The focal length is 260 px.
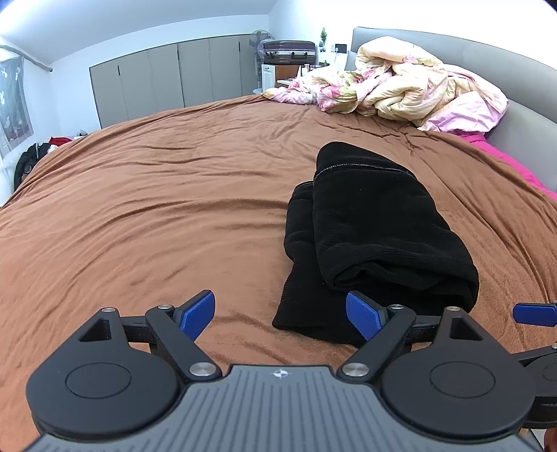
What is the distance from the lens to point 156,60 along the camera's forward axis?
2.552 metres

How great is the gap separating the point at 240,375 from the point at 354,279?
7.92 inches

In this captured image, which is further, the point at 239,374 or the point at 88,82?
the point at 88,82

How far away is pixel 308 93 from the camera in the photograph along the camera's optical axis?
1105 millimetres

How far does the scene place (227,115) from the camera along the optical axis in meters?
1.014

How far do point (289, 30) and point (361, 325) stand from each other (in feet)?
10.807

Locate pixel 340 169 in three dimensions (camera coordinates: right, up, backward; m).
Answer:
(0.079, 0.077, -0.303)

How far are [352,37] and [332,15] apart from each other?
0.546 metres

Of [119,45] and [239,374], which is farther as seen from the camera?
[119,45]

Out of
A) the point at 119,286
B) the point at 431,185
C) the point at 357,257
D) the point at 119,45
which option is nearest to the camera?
the point at 357,257

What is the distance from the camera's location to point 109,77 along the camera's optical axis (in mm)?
2402

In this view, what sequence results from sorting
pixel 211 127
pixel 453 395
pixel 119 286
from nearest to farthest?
1. pixel 453 395
2. pixel 119 286
3. pixel 211 127

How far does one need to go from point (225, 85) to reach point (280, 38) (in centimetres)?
101.2

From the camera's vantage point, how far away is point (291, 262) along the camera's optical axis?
372 mm

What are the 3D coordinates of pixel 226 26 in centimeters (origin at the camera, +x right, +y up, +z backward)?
(-65.3, 274.8, -261.0)

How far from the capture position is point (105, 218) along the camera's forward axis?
475mm

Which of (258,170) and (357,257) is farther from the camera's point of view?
(258,170)

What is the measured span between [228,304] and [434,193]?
1.590ft

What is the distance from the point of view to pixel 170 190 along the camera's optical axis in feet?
1.776

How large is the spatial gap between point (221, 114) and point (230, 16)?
2.826m

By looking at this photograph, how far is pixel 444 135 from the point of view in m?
0.632

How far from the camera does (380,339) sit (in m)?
0.073

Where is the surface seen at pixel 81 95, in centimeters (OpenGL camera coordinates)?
(-256.7, 182.4, -236.3)
